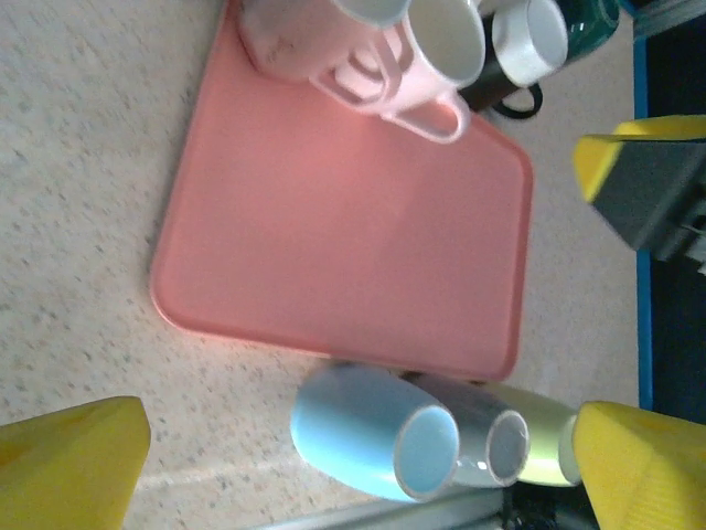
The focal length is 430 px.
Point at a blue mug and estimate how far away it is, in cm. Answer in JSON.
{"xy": [368, 430], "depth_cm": 26.3}
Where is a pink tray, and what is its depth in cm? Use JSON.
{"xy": [327, 232], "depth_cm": 34.7}
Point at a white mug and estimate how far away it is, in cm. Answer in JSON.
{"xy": [437, 43], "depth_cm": 32.0}
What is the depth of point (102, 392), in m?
0.252
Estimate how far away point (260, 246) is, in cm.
31.3
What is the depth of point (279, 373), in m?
0.319
